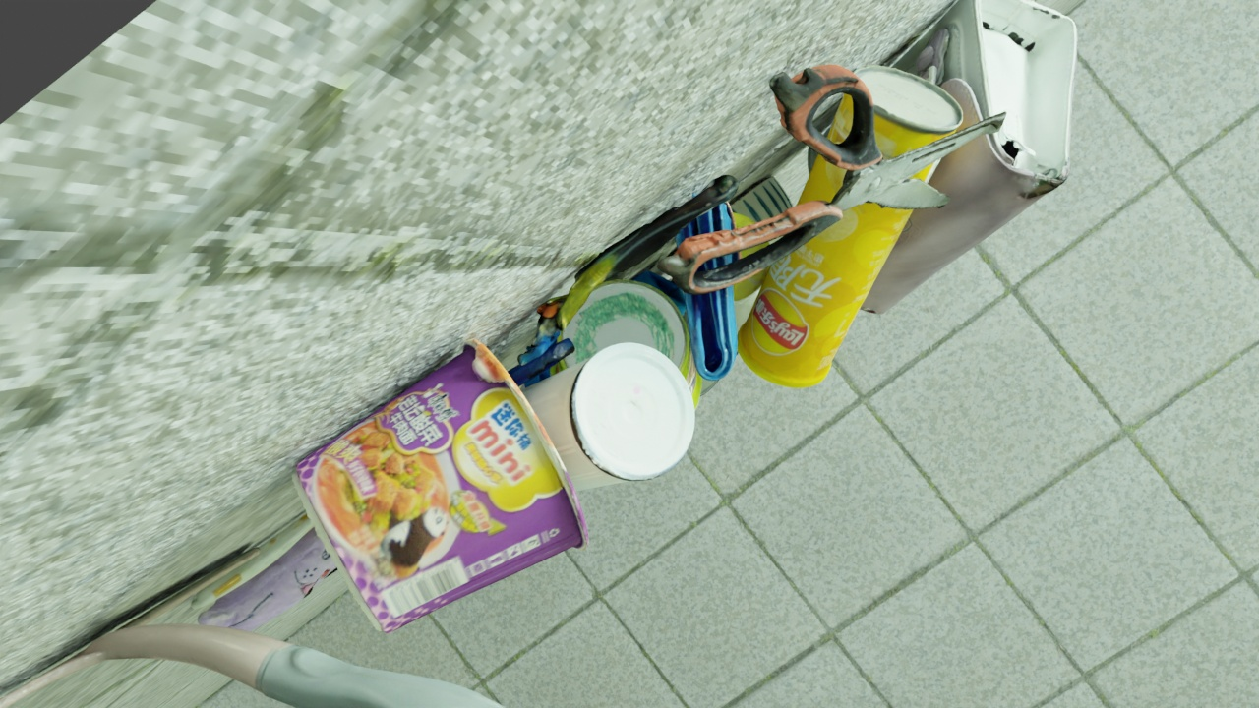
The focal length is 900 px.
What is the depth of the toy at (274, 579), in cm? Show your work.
Opposite edges: (200, 624), (318, 537)
Actual span across the line of sight: about 9.4 cm
Apparent span = sqrt((318 - 200)^2 + (624 - 537)^2) = 147 px
Distance from the camera = focal length * actual span / apparent span = 900 * 9.4 / 147 = 57.6 cm
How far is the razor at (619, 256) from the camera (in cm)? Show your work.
Opposite edges: (527, 347), (733, 176)
Actual span across the line of sight: about 13.7 cm
Apparent span = sqrt((733 - 527)^2 + (347 - 176)^2) = 268 px
Distance from the camera = focal length * actual span / apparent span = 900 * 13.7 / 268 = 46.0 cm
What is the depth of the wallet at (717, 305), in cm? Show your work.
Opposite edges: (704, 213), (716, 381)
Actual span across the line of sight: about 10.3 cm
Apparent span = sqrt((716 - 704)^2 + (381 - 213)^2) = 168 px
Distance from the camera = focal length * actual span / apparent span = 900 * 10.3 / 168 = 55.2 cm
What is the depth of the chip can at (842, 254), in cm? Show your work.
Opposite edges: (919, 76), (759, 376)
Actual span across the line of sight: about 22.2 cm
Apparent span = sqrt((919 - 759)^2 + (376 - 76)^2) = 340 px
Distance from the camera = focal length * actual span / apparent span = 900 * 22.2 / 340 = 58.8 cm
